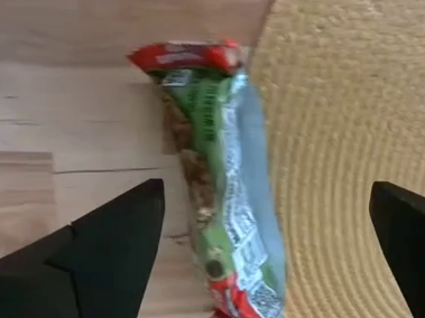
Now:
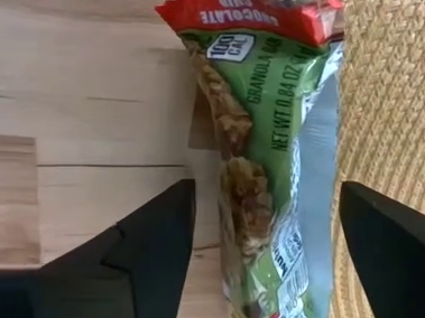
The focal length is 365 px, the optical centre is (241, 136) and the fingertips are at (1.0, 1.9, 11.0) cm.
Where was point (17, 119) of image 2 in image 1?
[38, 139]
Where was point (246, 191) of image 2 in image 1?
[192, 173]
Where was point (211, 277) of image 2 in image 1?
[187, 260]
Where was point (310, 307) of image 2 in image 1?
[269, 277]
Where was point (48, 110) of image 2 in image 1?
[60, 132]
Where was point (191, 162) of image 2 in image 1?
[163, 165]
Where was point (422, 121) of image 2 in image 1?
[341, 123]
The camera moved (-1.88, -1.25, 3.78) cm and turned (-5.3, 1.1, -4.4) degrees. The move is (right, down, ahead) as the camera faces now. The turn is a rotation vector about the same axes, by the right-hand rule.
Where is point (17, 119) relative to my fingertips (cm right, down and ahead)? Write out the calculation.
Match in image 1: (38, 139)
Lens distortion: small
Without the rotation = (38, 139) rotated by (5.3, -1.1, 4.4) degrees = (29, 89)
Parallax in y = 89 - 119 = -30 px
Pixels from centre = 89 - 136 = -47 px
Depth = (focal length × move down - pixels from centre × move ahead) / parallax = (365 × (-1.25) - (-47) × 3.78) / (-30) = (-456.25 - (-177.66)) / (-30) = -278.59 / (-30) = 9.3 cm
Right of the camera = (x - centre x) × depth / focal length = (17 - 241) × 9.3 / 365 = -5.7 cm
Down from the camera = (y - centre y) × depth / focal length = (119 - 136) × 9.3 / 365 = -0.4 cm
Offset = (right, down, depth) - fingertips = (-5.7, -0.4, 9.3) - (1.0, 1.9, 11.0) = (-6.7, -2.3, -1.7) cm
Is that point where the fingertips would close? no
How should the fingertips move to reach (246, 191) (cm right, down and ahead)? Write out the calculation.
Match in image 1: (192, 173)
Lens distortion: small
Without the rotation = (192, 173) rotated by (5.3, -1.1, 4.4) degrees = (184, 135)
Parallax in x = 184 - 246 = -62 px
Pixels from centre = 184 - 241 = -57 px
Depth = (focal length × move right - pixels from centre × move ahead) / parallax = (365 × (-1.88) - (-57) × 3.78) / (-62) = (-686.2 - (-215.46)) / (-62) = -470.74 / (-62) = 7.6 cm
Right of the camera = (x - centre x) × depth / focal length = (246 - 241) × 7.6 / 365 = 0.1 cm
Down from the camera = (y - centre y) × depth / focal length = (191 - 136) × 7.6 / 365 = 1.1 cm
Offset = (right, down, depth) - fingertips = (0.1, 1.1, 7.6) - (1.0, 1.9, 11.0) = (-0.9, -0.8, -3.4) cm
Is that point where the fingertips would close? no
